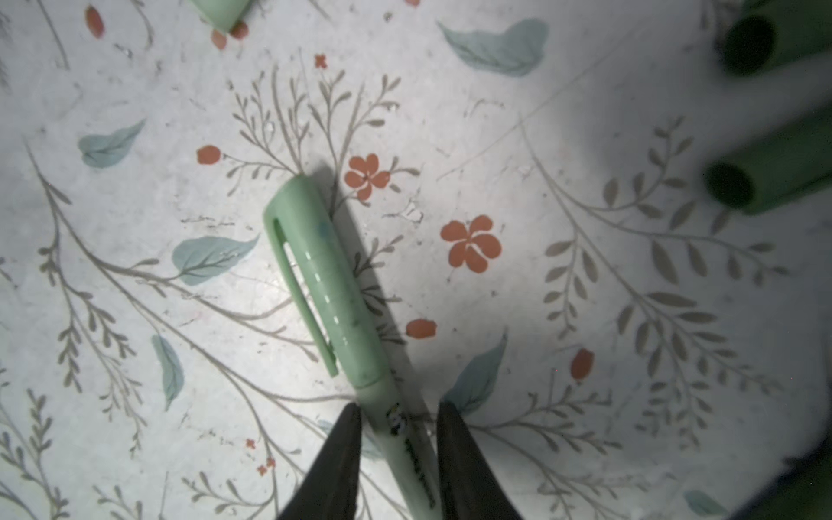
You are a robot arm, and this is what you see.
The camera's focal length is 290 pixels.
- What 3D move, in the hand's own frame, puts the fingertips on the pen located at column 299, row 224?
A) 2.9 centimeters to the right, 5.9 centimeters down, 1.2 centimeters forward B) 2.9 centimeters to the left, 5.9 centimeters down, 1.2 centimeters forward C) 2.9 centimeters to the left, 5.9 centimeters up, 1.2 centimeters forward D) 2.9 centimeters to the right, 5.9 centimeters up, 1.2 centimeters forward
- C) 2.9 centimeters to the left, 5.9 centimeters up, 1.2 centimeters forward
